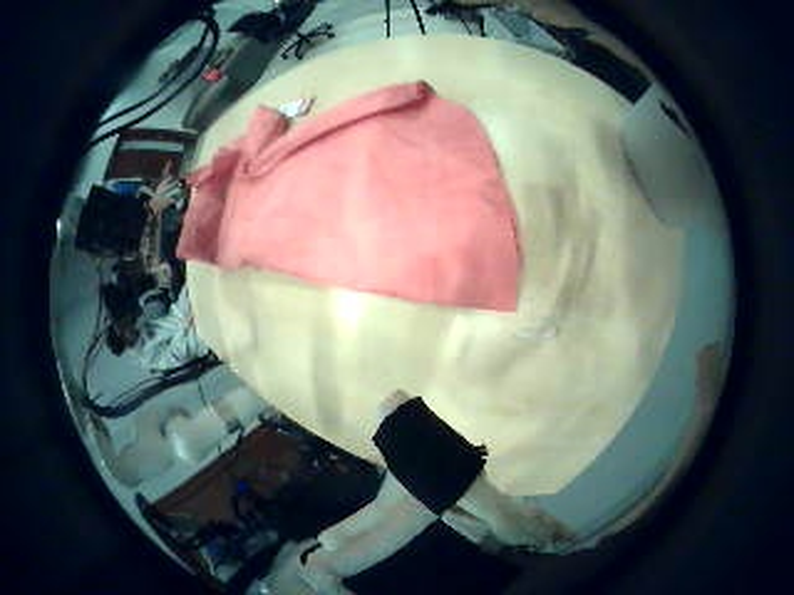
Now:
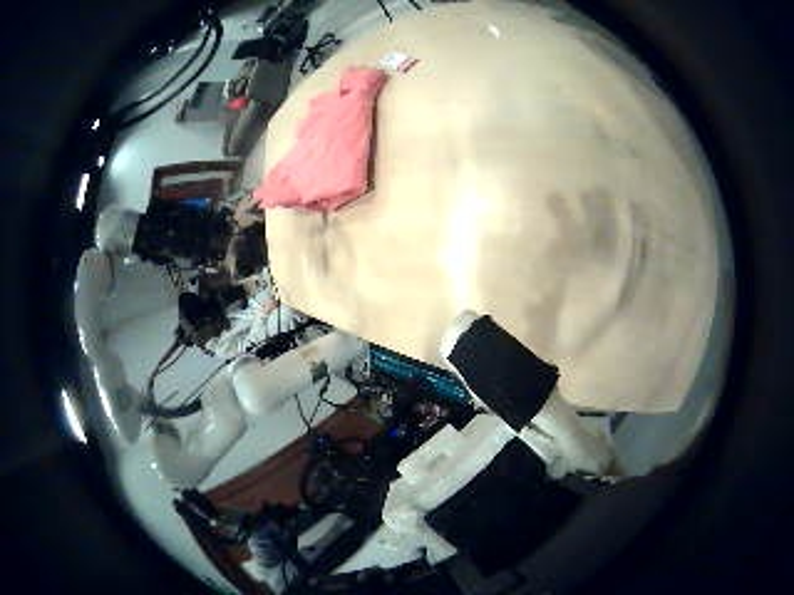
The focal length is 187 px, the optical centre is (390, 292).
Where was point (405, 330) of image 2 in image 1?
[302, 412]
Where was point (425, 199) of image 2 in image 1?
[315, 325]
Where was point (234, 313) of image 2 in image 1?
[157, 319]
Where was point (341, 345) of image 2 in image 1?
[251, 404]
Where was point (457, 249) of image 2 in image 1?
[339, 376]
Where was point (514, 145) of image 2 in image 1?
[408, 306]
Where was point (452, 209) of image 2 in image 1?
[337, 345]
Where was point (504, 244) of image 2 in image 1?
[378, 387]
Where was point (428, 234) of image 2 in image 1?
[316, 354]
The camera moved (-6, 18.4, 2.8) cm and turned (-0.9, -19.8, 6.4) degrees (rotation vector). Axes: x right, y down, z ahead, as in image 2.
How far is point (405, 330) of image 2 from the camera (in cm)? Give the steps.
Same point in image 1: (302, 412)
Lens distortion: too large to triangulate
Depth ≈ 33.6 cm
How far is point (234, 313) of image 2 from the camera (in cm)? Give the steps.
Same point in image 1: (157, 319)
Lens distortion: too large to triangulate
Depth ≈ 118.6 cm
